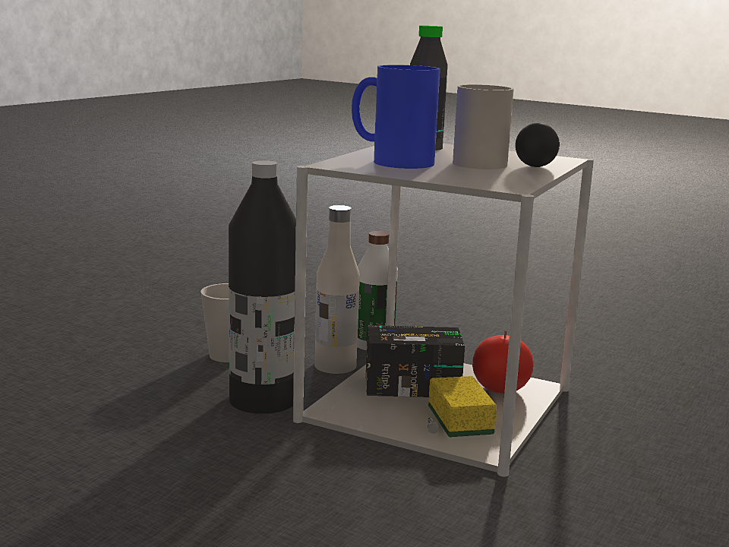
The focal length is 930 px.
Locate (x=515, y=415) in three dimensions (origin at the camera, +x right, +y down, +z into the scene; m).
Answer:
(0.190, 0.180, 1.172)

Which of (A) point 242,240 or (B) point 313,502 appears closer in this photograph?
(B) point 313,502

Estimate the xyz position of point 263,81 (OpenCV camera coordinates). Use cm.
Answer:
(-58.1, -110.7, 535.7)

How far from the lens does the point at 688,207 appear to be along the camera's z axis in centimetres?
246.1

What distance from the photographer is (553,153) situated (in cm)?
109.4

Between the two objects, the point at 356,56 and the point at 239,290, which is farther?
the point at 356,56

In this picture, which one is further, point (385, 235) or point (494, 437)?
point (385, 235)

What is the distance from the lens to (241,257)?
111.8 cm

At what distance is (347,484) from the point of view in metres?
1.01

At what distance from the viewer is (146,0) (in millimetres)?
4488

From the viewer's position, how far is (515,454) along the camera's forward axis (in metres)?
1.08

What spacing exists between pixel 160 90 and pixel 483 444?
12.899 feet

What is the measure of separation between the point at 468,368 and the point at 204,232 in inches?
34.99

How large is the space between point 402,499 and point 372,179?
34.7cm

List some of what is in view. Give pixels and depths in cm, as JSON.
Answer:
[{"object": "mug", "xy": [482, 126], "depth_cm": 107.5}]

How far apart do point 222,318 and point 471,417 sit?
39.3 centimetres

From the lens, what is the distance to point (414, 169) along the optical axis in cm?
106.9

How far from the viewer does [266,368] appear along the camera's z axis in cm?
115.2
